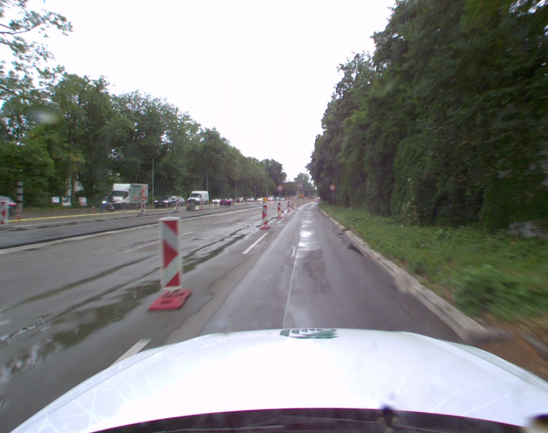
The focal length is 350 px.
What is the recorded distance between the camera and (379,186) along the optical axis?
23.3m

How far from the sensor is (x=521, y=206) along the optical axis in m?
10.9

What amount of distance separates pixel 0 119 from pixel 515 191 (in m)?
71.0

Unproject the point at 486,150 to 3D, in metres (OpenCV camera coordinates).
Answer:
(7.45, -2.26, 11.39)

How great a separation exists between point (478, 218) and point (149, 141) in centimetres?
4346

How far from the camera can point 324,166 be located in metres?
54.6

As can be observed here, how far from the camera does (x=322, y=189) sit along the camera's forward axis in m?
72.6

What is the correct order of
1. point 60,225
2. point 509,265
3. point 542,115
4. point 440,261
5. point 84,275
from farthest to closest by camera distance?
1. point 60,225
2. point 542,115
3. point 84,275
4. point 440,261
5. point 509,265

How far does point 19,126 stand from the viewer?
61460mm

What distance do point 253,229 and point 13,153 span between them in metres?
24.7

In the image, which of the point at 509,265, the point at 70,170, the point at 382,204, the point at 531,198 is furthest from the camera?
the point at 70,170

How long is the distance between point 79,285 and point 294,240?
7409mm

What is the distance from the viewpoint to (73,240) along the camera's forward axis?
13.7 m

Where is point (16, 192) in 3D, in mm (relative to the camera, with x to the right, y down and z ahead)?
(-20539, -2011, 29999)

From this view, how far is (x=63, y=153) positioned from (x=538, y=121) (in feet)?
130

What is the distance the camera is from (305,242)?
476 inches

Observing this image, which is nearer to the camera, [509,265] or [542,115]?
[509,265]

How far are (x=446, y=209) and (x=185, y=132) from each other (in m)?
54.1

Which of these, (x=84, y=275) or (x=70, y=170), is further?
(x=70, y=170)

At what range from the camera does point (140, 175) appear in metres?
55.0

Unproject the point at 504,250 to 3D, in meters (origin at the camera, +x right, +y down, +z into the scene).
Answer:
(4.84, 0.70, 6.91)

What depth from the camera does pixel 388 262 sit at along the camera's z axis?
7.42m

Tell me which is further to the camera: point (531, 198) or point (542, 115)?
point (542, 115)
